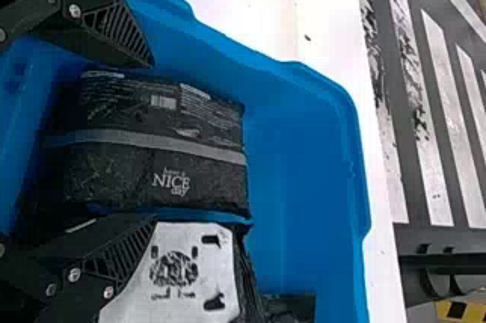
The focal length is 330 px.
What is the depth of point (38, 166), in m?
0.176
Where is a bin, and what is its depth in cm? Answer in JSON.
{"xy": [308, 184], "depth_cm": 27.8}
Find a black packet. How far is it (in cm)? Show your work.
Pixel: (144, 147)
Opposite edges: (44, 137), (243, 146)
Size in pixels = √((243 - 44)² + (146 - 137)²) = 199 px
Real size ≈ 11.7 cm
Depth = focal length · real size / size in pixels = 330 · 11.7 / 199 = 19.4 cm
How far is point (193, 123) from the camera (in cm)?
20.5
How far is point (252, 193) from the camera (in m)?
0.274
